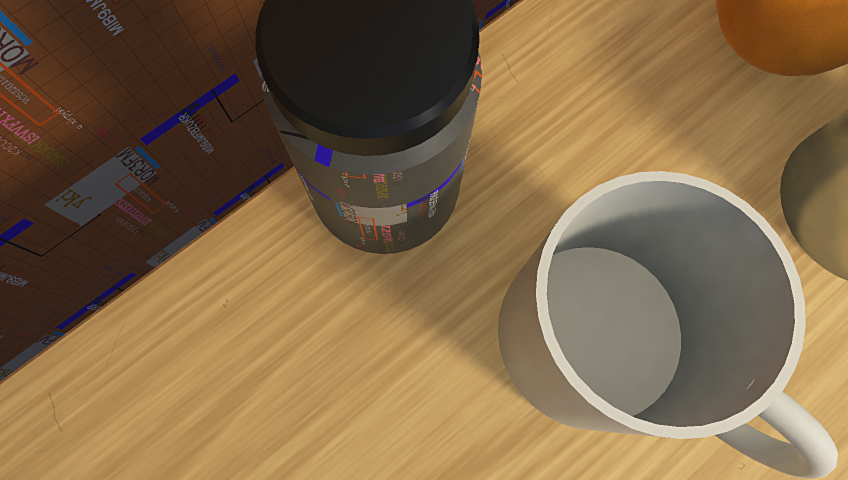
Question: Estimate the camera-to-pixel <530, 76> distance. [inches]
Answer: ~11.5 in.

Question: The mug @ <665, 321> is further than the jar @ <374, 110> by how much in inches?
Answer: ~4.0 in.

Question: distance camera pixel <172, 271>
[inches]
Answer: ~10.5 in.

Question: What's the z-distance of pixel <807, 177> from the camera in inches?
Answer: ~10.2 in.

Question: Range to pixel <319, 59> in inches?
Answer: ~6.4 in.

